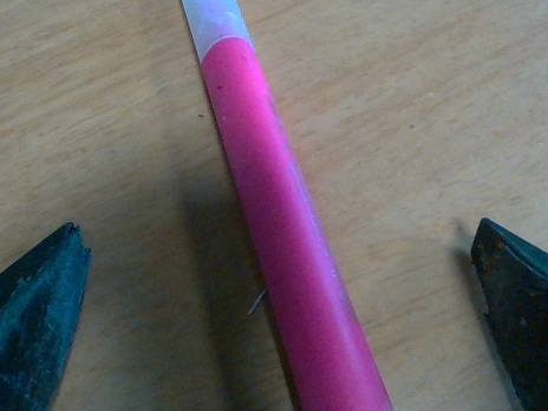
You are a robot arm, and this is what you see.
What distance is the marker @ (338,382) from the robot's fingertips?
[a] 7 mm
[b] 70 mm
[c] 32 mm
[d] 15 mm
c

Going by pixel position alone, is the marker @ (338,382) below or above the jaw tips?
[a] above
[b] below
b

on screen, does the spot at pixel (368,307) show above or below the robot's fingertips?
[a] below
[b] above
a

